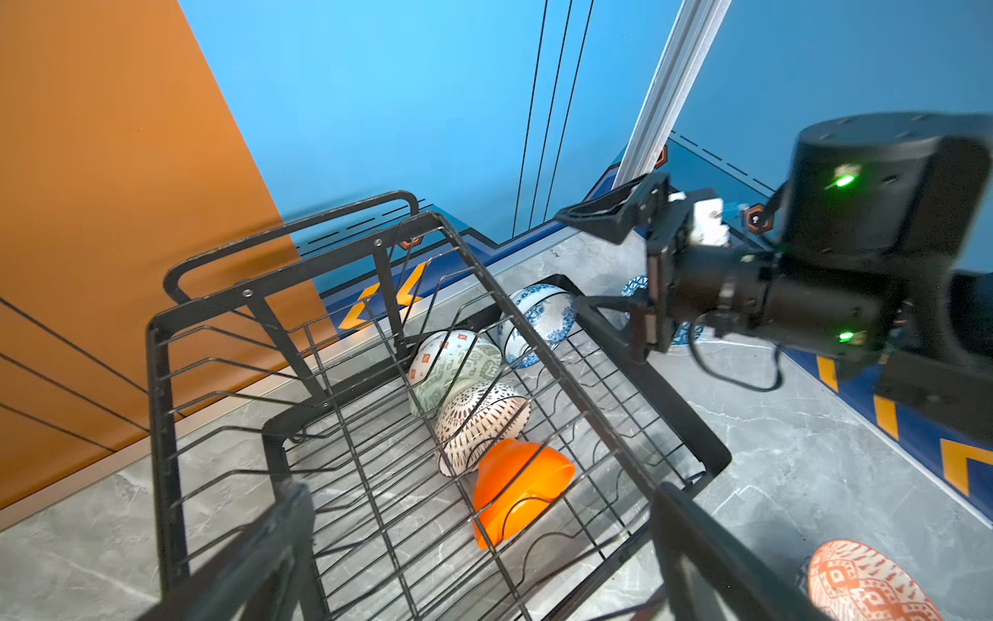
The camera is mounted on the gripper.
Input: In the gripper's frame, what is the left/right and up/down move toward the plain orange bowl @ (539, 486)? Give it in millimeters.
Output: 57 millimeters to the right, 213 millimeters down
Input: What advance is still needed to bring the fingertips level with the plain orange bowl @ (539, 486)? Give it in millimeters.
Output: Roughly 167 millimeters
